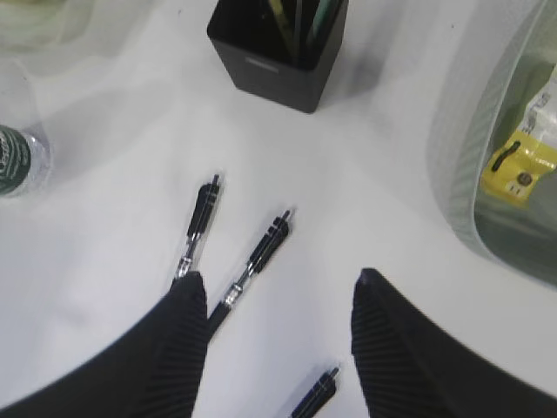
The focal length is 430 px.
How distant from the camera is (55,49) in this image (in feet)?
1.285

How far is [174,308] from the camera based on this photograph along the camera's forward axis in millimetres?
93

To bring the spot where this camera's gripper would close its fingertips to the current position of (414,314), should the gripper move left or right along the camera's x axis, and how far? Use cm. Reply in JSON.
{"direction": "right", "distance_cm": 3.0}

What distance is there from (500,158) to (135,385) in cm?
33.9

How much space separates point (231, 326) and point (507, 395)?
30.9 centimetres

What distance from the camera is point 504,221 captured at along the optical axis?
0.339 m

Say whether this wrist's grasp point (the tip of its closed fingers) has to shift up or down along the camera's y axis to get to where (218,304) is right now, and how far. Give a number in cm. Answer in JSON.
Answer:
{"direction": "down", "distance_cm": 6.6}

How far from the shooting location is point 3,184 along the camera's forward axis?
331 millimetres

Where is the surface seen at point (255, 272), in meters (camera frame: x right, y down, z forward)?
(-0.020, 0.065, 0.348)

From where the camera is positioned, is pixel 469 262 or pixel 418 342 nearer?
pixel 418 342

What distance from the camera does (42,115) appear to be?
1.268ft

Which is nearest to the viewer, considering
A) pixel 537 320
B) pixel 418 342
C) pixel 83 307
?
pixel 418 342

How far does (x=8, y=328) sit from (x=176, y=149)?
21.2cm

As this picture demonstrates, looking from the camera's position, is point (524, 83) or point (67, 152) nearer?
point (524, 83)

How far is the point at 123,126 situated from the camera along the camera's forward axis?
0.378 m

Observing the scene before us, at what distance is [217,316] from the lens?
34.6cm

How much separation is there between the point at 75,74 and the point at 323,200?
0.250 meters

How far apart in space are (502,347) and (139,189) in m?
0.319

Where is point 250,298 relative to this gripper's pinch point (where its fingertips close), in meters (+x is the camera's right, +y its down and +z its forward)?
(-0.023, 0.062, 0.232)

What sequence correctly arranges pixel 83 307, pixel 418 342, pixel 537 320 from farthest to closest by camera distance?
pixel 83 307, pixel 537 320, pixel 418 342

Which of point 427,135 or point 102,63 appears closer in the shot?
point 427,135

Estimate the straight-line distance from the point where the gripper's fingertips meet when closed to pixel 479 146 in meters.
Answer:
0.203

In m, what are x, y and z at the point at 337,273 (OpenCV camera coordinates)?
(0.047, 0.066, 0.348)

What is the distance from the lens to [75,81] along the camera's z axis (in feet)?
1.269

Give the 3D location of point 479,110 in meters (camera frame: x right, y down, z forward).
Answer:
(0.144, -0.059, 0.309)

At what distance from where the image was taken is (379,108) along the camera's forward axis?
35.8 centimetres

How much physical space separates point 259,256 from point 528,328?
0.703 ft
